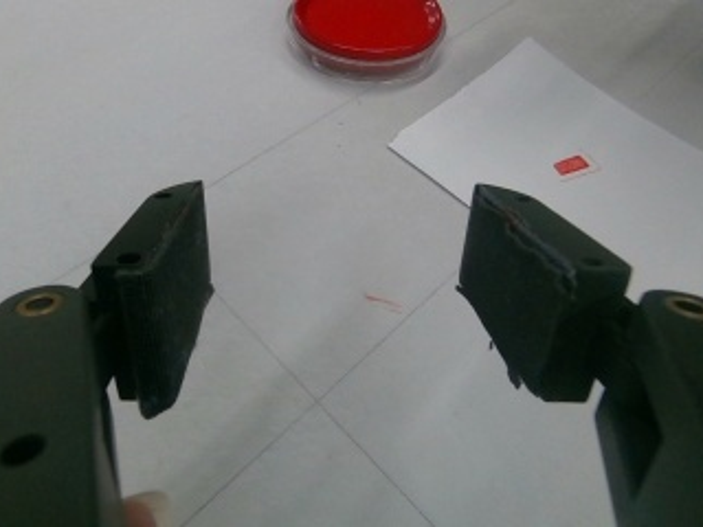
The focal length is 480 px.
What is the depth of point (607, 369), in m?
0.07
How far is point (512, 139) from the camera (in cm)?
20.9
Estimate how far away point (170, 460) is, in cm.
13.4
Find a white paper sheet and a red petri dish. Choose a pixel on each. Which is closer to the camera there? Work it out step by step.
White paper sheet: pixel (673, 209), depth ≈ 19.0 cm
Red petri dish: pixel (367, 38), depth ≈ 22.8 cm
Compare the depths: 19.0 < 22.8
Answer: white paper sheet
